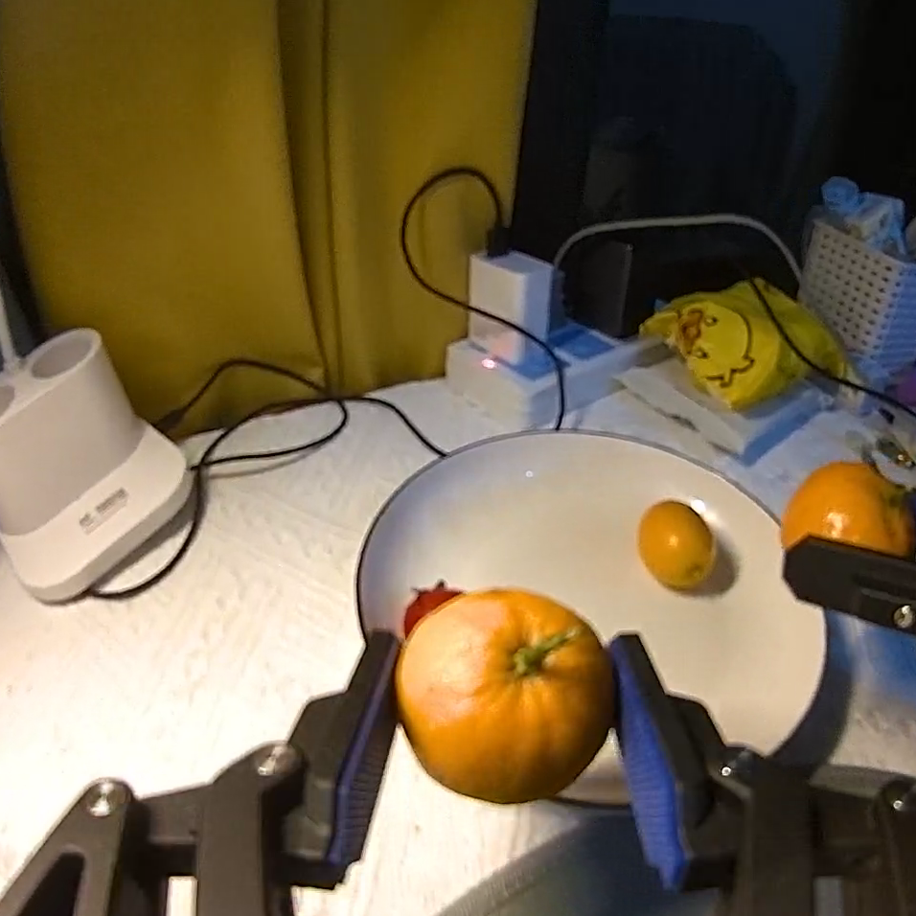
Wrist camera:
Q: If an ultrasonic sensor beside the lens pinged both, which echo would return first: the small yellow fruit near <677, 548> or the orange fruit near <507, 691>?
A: The orange fruit.
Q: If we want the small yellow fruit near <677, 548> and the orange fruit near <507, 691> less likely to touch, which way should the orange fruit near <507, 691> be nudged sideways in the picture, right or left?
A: Left.
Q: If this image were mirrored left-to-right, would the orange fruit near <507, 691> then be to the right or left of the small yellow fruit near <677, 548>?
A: Right.
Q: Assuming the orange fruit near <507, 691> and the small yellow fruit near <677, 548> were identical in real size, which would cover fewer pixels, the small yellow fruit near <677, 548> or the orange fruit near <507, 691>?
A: The small yellow fruit.
